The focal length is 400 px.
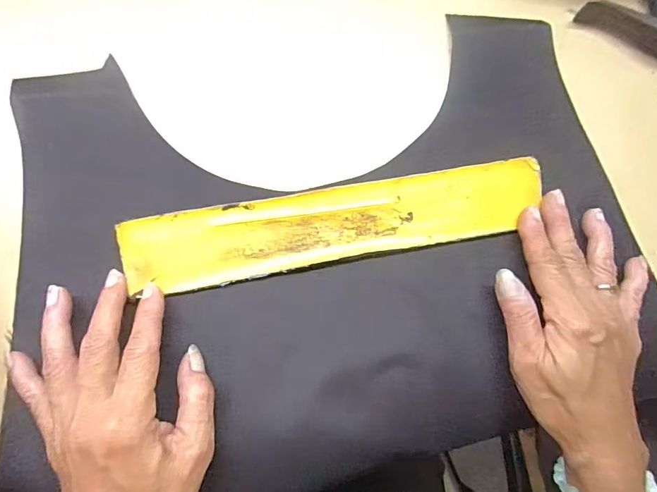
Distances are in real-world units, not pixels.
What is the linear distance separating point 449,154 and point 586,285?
0.117 m

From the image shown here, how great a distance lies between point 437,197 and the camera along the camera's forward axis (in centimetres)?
26.5

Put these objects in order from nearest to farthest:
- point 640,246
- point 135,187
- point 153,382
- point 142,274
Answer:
point 153,382
point 142,274
point 135,187
point 640,246

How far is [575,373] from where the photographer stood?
225 mm

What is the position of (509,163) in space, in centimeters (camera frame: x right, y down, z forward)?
(12.1, -5.5, 27.2)

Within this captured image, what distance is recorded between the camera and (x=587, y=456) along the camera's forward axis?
227mm

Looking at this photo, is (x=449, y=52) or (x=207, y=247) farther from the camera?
(x=449, y=52)

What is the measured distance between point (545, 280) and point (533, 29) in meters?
0.177

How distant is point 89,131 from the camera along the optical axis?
0.242 metres

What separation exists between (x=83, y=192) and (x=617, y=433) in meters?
0.342

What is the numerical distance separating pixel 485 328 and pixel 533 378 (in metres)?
0.039

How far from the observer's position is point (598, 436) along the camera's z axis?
0.738ft

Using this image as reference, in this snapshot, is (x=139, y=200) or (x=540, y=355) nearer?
(x=540, y=355)

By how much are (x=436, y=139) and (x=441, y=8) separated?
0.306 ft

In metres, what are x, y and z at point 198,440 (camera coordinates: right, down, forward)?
(-0.067, 0.100, 0.203)

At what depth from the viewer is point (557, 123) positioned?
291 mm

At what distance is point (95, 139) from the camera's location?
0.244 metres

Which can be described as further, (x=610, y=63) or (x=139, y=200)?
(x=610, y=63)

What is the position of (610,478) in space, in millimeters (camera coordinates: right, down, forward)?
(154, 127, 225)

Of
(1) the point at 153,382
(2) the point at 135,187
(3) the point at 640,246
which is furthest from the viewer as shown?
(3) the point at 640,246

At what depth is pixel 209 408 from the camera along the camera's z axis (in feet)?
0.695

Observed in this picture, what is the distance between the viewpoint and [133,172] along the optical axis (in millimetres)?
257

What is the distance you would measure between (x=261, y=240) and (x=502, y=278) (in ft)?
0.495
